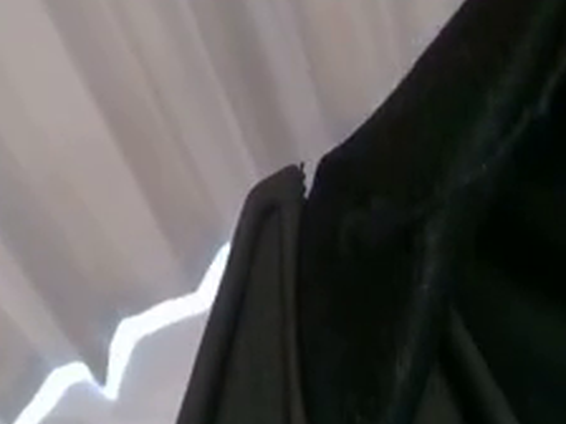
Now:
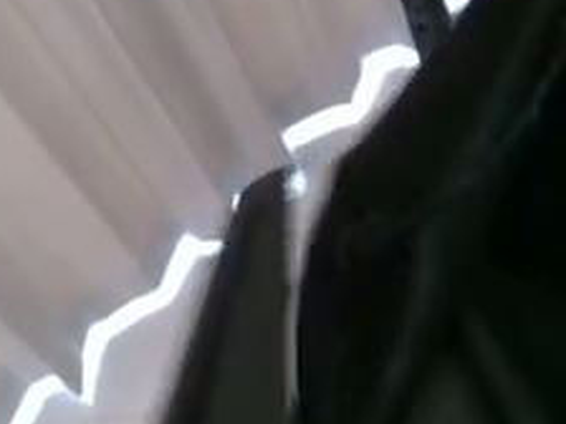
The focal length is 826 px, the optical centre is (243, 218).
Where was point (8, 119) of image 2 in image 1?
[82, 102]
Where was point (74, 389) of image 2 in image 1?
[98, 380]
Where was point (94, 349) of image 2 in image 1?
[124, 343]
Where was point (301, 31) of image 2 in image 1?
[378, 60]
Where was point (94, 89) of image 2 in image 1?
[169, 86]
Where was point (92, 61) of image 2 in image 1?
[172, 58]
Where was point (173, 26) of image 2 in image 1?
[255, 35]
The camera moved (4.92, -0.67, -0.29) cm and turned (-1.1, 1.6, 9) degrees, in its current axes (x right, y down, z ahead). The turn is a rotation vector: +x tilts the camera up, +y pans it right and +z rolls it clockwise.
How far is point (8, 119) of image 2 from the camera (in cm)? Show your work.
Same point in image 1: (82, 102)
Lens distortion: small
With the camera's turn undone = (82, 102) rotated by (1.1, -1.6, -9) degrees = (40, 114)
Disparity in x = 40 − 8 = 32 px
Pixels from centre = 40 − 243 = -203 px
Depth = (focal length × move right − pixels from centre × move ahead) / disparity = (826 × 4.92 − (-203) × (-0.29)) / 32 = (4063.92 − 58.87) / 32 = 4005.05 / 32 = 125.2 cm
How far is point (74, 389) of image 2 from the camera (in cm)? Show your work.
Same point in image 1: (98, 380)
Lens distortion: small
With the camera's turn undone = (98, 380) rotated by (1.1, -1.6, -9) degrees = (101, 387)
Disparity in x = 101 − 74 = 27 px
Pixels from centre = 101 − 243 = -142 px
Depth = (focal length × move right − pixels from centre × move ahead) / disparity = (826 × 4.92 − (-142) × (-0.29)) / 27 = (4063.92 − 41.18) / 27 = 4022.74 / 27 = 149.0 cm
